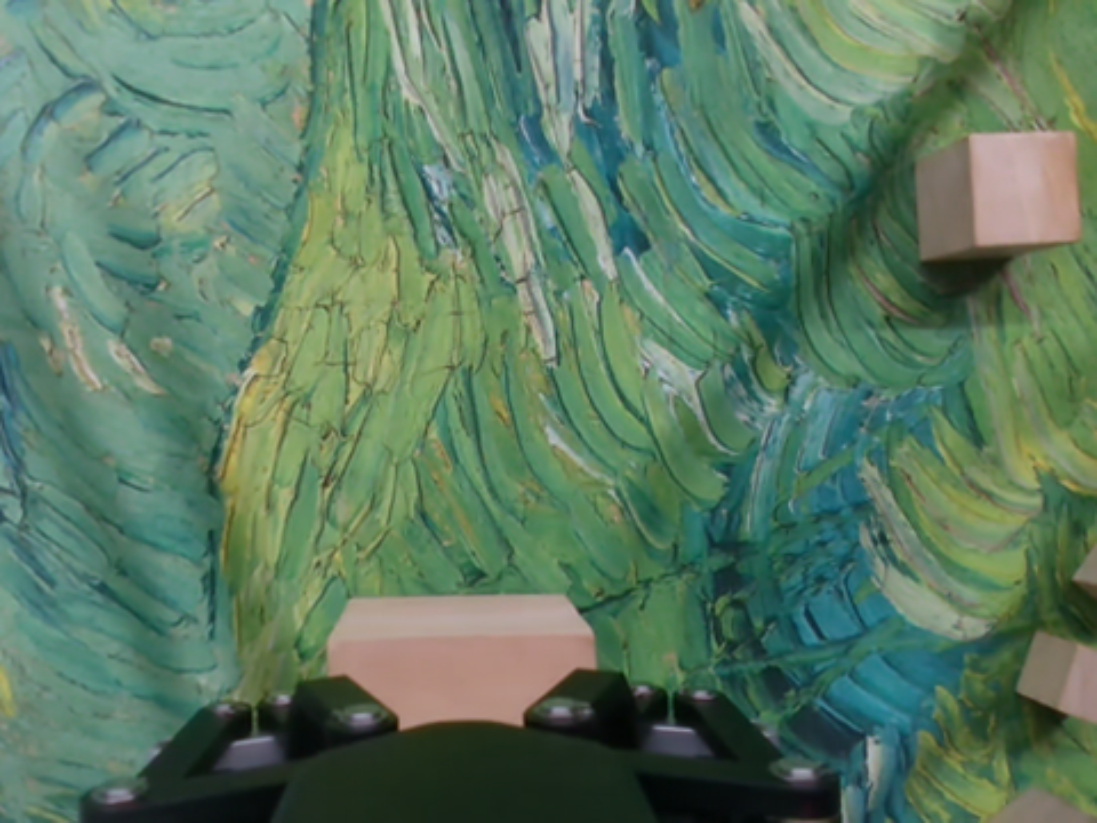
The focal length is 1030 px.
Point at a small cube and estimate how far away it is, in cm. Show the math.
Pixel: (1079, 682)
Edges: (1067, 712), (1089, 649)
Size in the image = √((1089 - 1067)² + (712 - 649)²) = 67 px
Actual size ≈ 1.9 cm
Depth = focal length · actual size / size in the image = 1030 · 1.9 / 67 = 29.2 cm
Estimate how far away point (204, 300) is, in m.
0.288
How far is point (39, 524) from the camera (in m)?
0.281
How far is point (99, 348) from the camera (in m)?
0.281
